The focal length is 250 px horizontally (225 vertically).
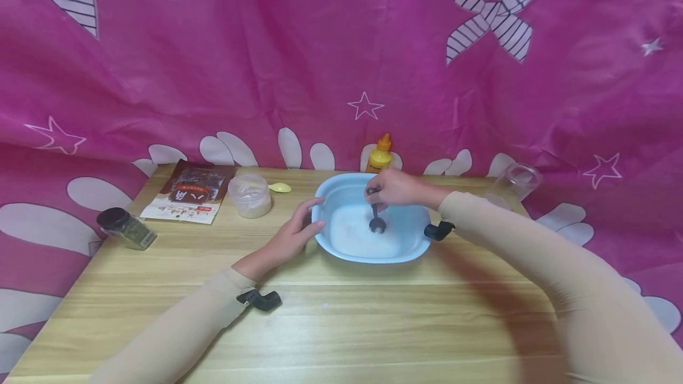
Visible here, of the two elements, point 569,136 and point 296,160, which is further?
point 296,160

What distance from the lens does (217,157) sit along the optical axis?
2.100ft

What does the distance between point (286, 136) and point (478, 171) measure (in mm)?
558

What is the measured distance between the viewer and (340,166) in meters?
0.713

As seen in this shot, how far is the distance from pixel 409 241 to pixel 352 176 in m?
0.209

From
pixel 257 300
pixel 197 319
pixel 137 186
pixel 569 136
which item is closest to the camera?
pixel 197 319

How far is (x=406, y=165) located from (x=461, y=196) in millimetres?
340

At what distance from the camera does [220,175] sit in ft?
2.115

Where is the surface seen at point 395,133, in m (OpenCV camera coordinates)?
(0.111, -0.153, 0.591)

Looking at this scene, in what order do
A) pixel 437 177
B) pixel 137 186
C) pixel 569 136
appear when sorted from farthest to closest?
pixel 437 177
pixel 137 186
pixel 569 136

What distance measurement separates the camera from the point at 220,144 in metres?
0.609

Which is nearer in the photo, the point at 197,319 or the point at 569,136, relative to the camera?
the point at 197,319

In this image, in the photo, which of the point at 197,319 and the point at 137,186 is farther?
the point at 137,186

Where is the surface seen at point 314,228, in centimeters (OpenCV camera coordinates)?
(-6.5, 7.6, 46.9)

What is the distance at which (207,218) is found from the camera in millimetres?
562

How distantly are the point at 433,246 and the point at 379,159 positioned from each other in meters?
0.269

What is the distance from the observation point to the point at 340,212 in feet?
2.012

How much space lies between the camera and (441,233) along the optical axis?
448 mm

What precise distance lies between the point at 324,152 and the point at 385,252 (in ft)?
1.069

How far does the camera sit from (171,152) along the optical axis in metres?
0.605

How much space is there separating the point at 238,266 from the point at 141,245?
21.8 centimetres

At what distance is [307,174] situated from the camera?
0.711 metres

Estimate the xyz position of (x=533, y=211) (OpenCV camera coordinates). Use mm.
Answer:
(510, 59, 683)
